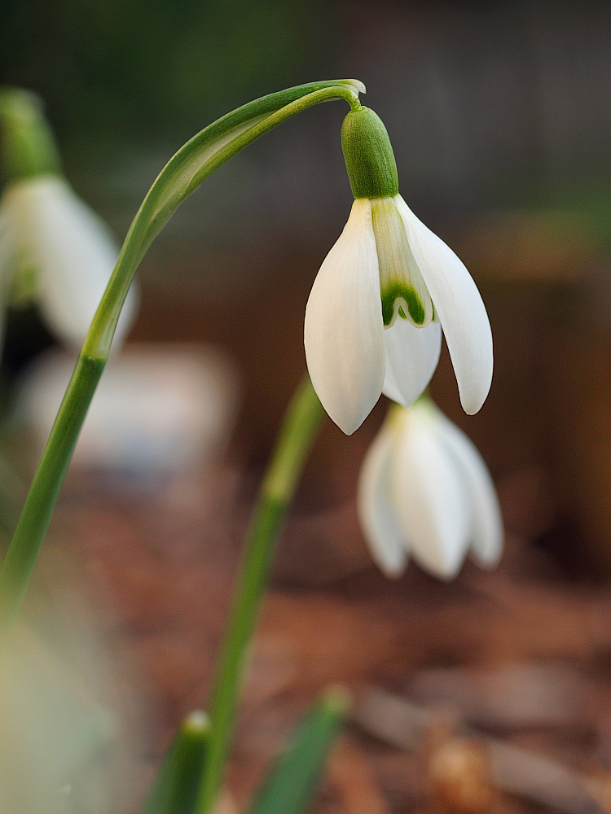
How far is the surface at (35, 190) from me, looking through this camera, in inches? Round it. Format: JSON -> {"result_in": 6}
The green flower bud cap located at (368, 155) nearer to the lens than the surface at (47, 603)? Format: JSON -> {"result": true}
Length of the straight line joining the surface at (367, 360) and the surface at (35, 190), in inches? Round it. Format: JSON -> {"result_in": 3}
The outer white petal located at (348, 324): more than 2.4 inches from the lens or not? Format: JSON -> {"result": true}
What distance separates the surface at (353, 331) from the surface at (47, 603), in inches? Round it. Format: JSON -> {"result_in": 3}
